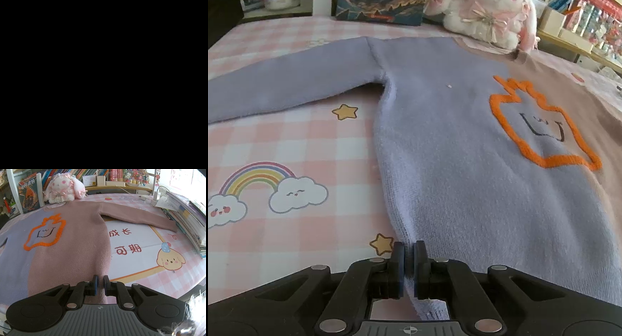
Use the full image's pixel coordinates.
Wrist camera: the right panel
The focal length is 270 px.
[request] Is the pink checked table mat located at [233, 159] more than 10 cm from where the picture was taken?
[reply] yes
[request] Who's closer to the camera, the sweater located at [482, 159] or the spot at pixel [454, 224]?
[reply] spot at pixel [454, 224]
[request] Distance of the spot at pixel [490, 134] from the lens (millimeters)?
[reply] 256
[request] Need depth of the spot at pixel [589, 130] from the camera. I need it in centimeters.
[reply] 32.3
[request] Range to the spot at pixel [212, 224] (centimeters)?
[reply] 14.7
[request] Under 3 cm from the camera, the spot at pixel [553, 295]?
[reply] no
